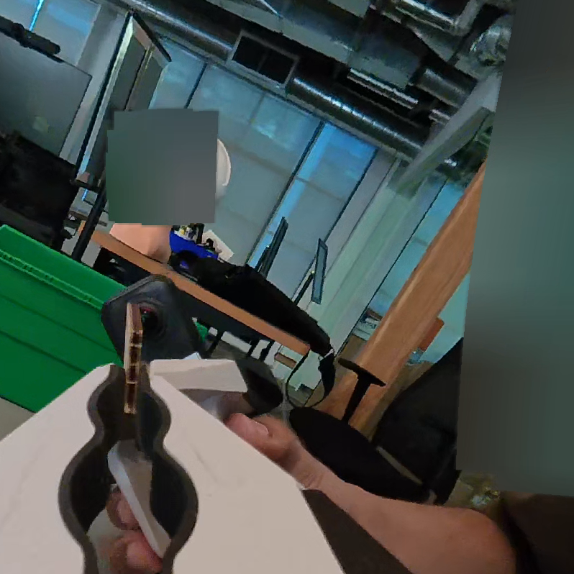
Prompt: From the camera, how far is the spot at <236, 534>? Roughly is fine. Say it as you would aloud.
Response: Eight centimetres

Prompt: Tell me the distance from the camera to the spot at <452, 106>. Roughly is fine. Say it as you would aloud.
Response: Five hundred fifty-nine centimetres

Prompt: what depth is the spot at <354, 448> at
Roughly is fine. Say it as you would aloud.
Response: Two hundred twenty-one centimetres

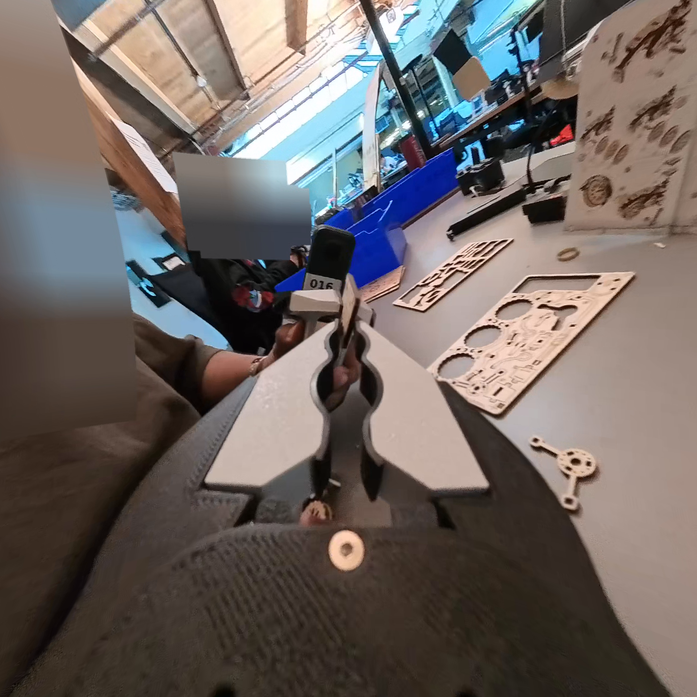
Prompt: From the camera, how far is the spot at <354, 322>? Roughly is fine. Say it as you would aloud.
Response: Thirteen centimetres

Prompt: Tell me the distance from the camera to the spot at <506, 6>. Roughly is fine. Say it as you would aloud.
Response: Four hundred fifty-seven centimetres

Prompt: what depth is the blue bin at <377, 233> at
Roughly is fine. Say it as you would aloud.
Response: Fifty-five centimetres

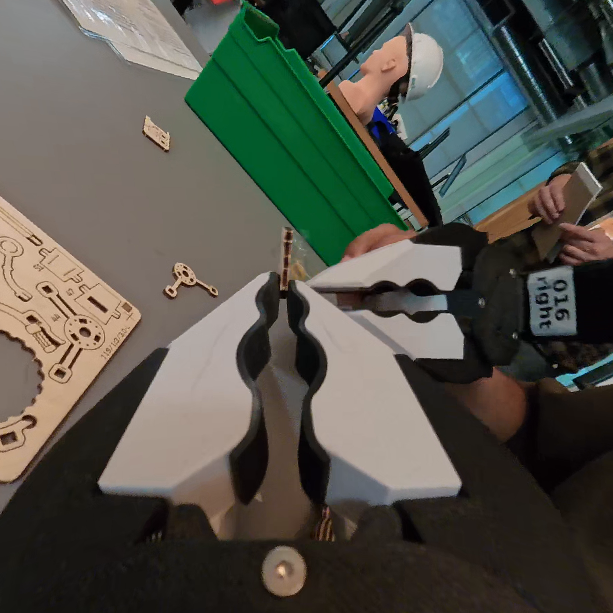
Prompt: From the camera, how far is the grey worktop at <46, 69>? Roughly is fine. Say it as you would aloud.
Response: Twenty-three centimetres

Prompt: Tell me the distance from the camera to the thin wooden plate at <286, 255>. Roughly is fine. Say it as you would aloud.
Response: Fourteen centimetres

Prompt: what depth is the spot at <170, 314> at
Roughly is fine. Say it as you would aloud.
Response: Twenty centimetres

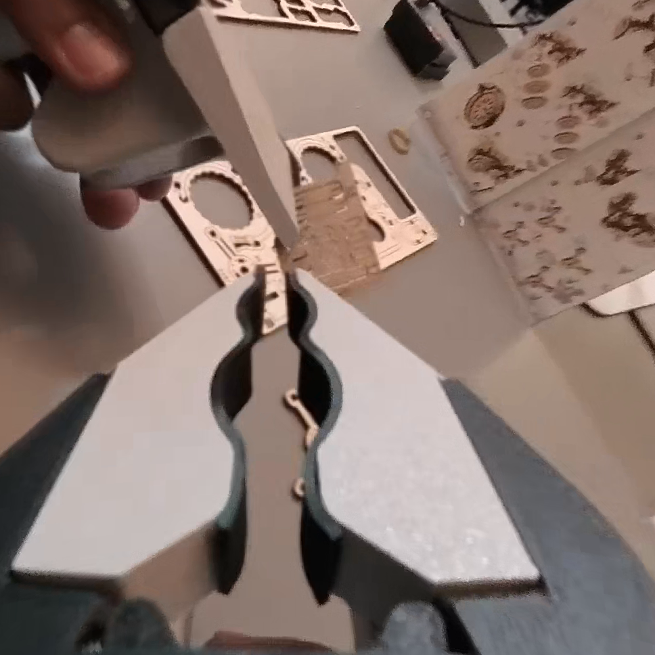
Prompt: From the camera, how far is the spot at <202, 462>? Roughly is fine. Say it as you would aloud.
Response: Eight centimetres

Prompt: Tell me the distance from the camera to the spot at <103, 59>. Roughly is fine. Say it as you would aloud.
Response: Fourteen centimetres

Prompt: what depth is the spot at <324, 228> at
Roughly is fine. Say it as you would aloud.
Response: Sixteen centimetres

